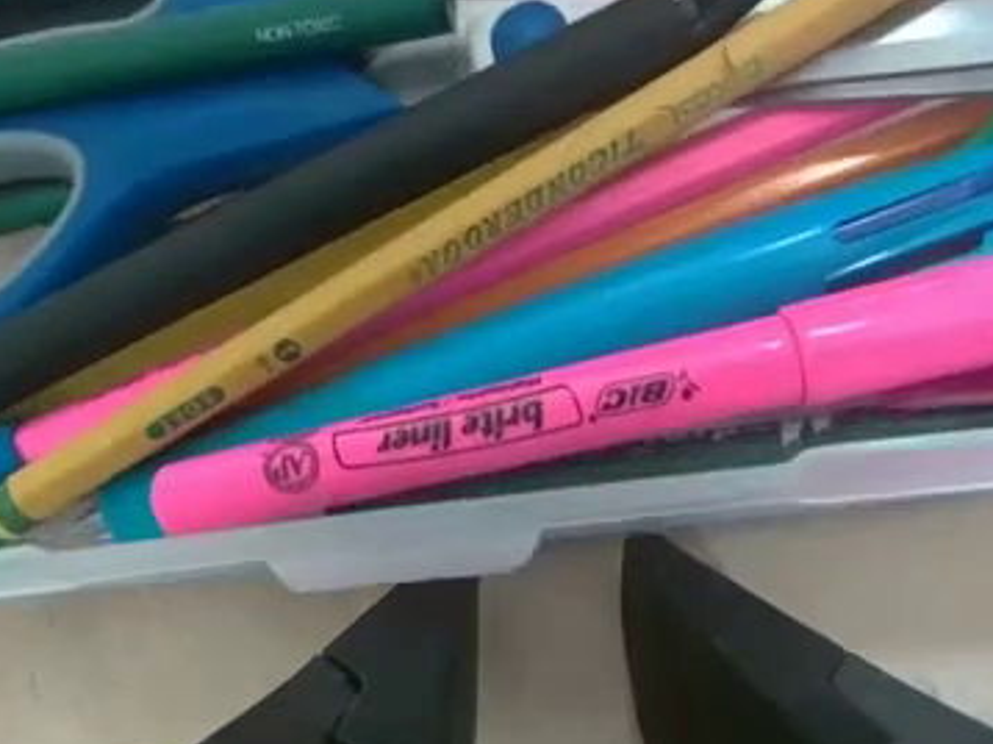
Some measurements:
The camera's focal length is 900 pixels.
The approach depth from the fingertips to the green pen at x=339, y=18 is about 38 millimetres.
The green pen at x=339, y=18 lies to the gripper's left.
For the TCP to aim directly at the pink marker at x=778, y=140, the required in-plane correction is 28 millimetres right and 49 millimetres up.
Along where the gripper points, the separation between its tips and the pink marker at x=778, y=140 is 23 millimetres.
Aligning the fingers with the green pen at x=339, y=18, as seen in the wrist camera, takes a vertical move of 64 millimetres up.
